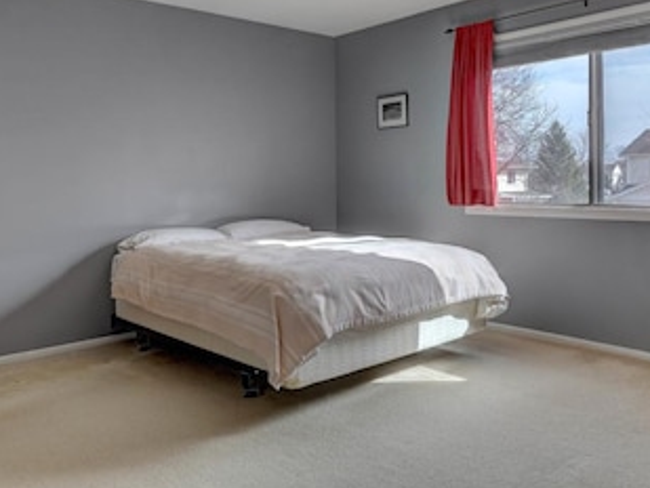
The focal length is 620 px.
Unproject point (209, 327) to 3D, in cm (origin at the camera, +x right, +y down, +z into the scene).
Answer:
(-61, 43, 342)

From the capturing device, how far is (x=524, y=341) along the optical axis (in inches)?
171

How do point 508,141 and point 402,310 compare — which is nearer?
point 402,310

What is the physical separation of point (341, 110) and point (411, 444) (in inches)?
146

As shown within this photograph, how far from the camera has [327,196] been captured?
587 centimetres

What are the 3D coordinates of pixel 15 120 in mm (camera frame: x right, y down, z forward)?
(-1994, -809, 4055)

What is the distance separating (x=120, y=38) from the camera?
446 cm

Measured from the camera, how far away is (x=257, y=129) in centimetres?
531

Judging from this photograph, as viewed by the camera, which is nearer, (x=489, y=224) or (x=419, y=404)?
(x=419, y=404)

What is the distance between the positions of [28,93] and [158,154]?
3.25 feet

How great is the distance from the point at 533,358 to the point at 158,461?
2.34m

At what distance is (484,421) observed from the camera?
2.98 metres

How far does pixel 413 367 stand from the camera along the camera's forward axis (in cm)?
383

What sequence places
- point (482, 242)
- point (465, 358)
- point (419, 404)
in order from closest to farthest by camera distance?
point (419, 404) < point (465, 358) < point (482, 242)

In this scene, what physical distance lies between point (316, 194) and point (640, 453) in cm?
370

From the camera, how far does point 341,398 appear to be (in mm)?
3326

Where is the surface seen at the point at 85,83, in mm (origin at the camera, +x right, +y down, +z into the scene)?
(-1665, -1133, 4319)

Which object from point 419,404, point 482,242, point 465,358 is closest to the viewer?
point 419,404

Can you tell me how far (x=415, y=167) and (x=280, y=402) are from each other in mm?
2543

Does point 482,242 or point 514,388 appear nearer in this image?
point 514,388

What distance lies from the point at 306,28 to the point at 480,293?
299 cm

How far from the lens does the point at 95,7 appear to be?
4.32 m

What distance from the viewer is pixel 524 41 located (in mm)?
4294
